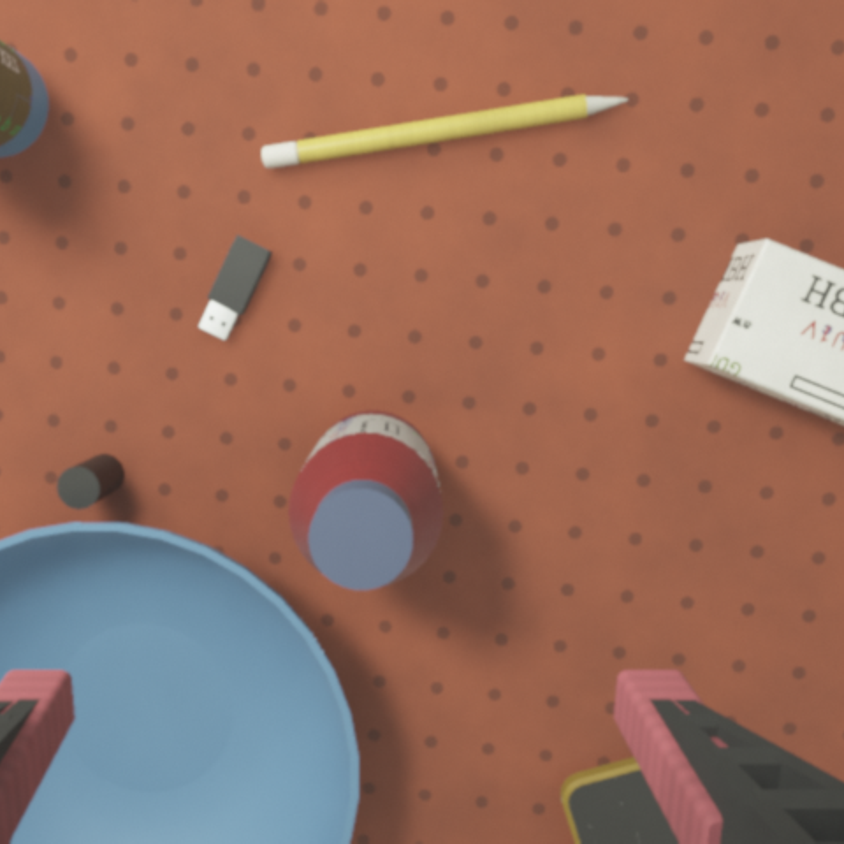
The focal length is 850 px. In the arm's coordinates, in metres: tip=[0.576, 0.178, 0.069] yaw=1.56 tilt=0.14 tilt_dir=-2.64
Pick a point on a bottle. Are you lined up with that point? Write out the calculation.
Bottle: pixel (368, 502)
Going straight down, the gripper lands at: (374, 498)
Error right in the picture ≈ -0.002 m
Error up in the picture ≈ -0.001 m
Picture right, in the arm's axes = (cos(yaw), sin(yaw)) = (cos(1.56), sin(1.56)) = (0.011, 1.000)
Picture up, in the arm's axes = (-sin(yaw), cos(yaw)) = (-1.000, 0.011)
Move = error right · picture right + error up · picture up = -0.002 · (0.011, 1.000) + (-0.001) · (-1.000, 0.011) = (0.001, -0.002) m
Target = tip + move = (0.576, 0.178) + (0.001, -0.002) = (0.577, 0.176) m
Length of the move = √(0.001² + (-0.002)²) = 0.002 m
Lined up (within 0.02 m)? 0.002 < 0.02, so yes
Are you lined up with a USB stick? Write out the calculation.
USB stick: pixel (234, 285)
Going straight down, the gripper lands at: (374, 498)
Error right in the picture ≈ -0.059 m
Error up in the picture ≈ 0.063 m
Picture right, in the arm's axes = (cos(yaw), sin(yaw)) = (cos(1.56), sin(1.56)) = (0.011, 1.000)
Picture up, in the arm's axes = (-sin(yaw), cos(yaw)) = (-1.000, 0.011)
Move = error right · picture right + error up · picture up = -0.059 · (0.011, 1.000) + 0.063 · (-1.000, 0.011) = (-0.064, -0.058) m
Target = tip + move = (0.576, 0.178) + (-0.064, -0.058) = (0.512, 0.120) m
Length of the move = √((-0.064)² + (-0.058)²) = 0.086 m
Lined up (within 0.02 m)? 0.086 ≥ 0.02, so no
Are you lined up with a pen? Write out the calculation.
Pen: pixel (435, 130)
Going straight down, the gripper lands at: (374, 498)
Error right in the picture ≈ 0.019 m
Error up in the picture ≈ 0.121 m
Picture right, in the arm's axes = (cos(yaw), sin(yaw)) = (cos(1.56), sin(1.56)) = (0.011, 1.000)
Picture up, in the arm's axes = (-sin(yaw), cos(yaw)) = (-1.000, 0.011)
Move = error right · picture right + error up · picture up = 0.019 · (0.011, 1.000) + 0.121 · (-1.000, 0.011) = (-0.121, 0.020) m
Target = tip + move = (0.576, 0.178) + (-0.121, 0.020) = (0.455, 0.198) m
Length of the move = √((-0.121)² + 0.020²) = 0.123 m
Lined up (within 0.02 m)? 0.123 ≥ 0.02, so no
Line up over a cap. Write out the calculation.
Cap: pixel (90, 480)
Going straight down, the gripper lands at: (374, 498)
Error right in the picture ≈ -0.112 m
Error up in the picture ≈ -0.012 m, after correcting for the viewing angle (in raw pixels, the point is above the landing spot)
Picture right, in the arm's axes = (cos(yaw), sin(yaw)) = (cos(1.56), sin(1.56)) = (0.011, 1.000)
Picture up, in the arm's axes = (-sin(yaw), cos(yaw)) = (-1.000, 0.011)
Move = error right · picture right + error up · picture up = -0.112 · (0.011, 1.000) + (-0.012) · (-1.000, 0.011) = (0.011, -0.112) m
Target = tip + move = (0.576, 0.178) + (0.011, -0.112) = (0.587, 0.066) m
Length of the move = √(0.011² + (-0.112)²) = 0.113 m
Lined up already (within 0.02 m)? 0.113 ≥ 0.02, so no
